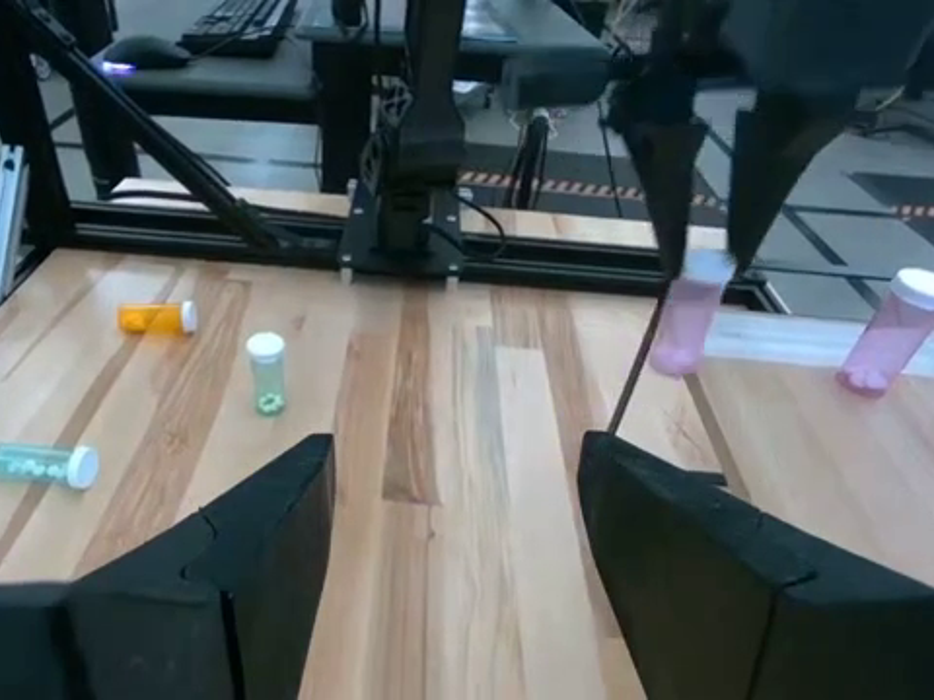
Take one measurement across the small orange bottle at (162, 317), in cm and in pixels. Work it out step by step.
True size ≈ 6.6 cm
Edge pixels: (119, 317), (195, 317)
Size in the image = 195 − 119 = 76 px
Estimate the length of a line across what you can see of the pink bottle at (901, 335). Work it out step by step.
True size ≈ 2.5 cm
Edge pixels: (876, 313), (917, 349)
Size in the image = √((917 − 876)² + (349 − 313)²) = 55 px
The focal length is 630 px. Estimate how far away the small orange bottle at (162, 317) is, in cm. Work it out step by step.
Depth = focal length × true size / size in the image = 630 × 6.6 / 76 = 54.7 cm
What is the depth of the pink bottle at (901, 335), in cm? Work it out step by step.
Depth = focal length × true size / size in the image = 630 × 2.5 / 55 = 28.6 cm
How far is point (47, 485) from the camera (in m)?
0.418
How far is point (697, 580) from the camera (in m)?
0.070
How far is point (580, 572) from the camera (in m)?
0.394
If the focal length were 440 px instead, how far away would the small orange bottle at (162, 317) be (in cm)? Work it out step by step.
Depth = focal length × true size / size in the image = 440 × 6.6 / 76 = 38.2 cm
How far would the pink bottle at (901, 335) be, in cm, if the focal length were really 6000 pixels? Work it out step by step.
Depth = focal length × true size / size in the image = 6000 × 2.5 / 55 = 272.7 cm
